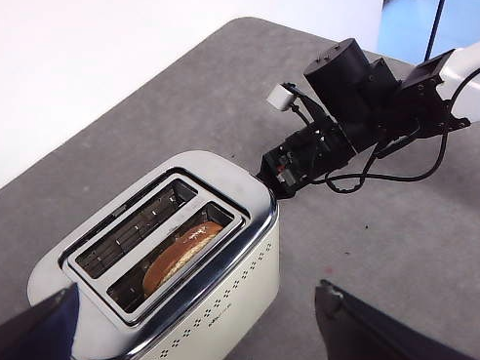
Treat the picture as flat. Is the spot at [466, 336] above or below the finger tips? The spot at [466, 336] appears below the finger tips in the picture.
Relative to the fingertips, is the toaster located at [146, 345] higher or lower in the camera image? The toaster located at [146, 345] is lower in the camera image.
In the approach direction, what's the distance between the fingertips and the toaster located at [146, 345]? Still 19.4 centimetres.
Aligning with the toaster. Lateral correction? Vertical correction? 4.3 centimetres left and 16.8 centimetres down, then it's aligned.
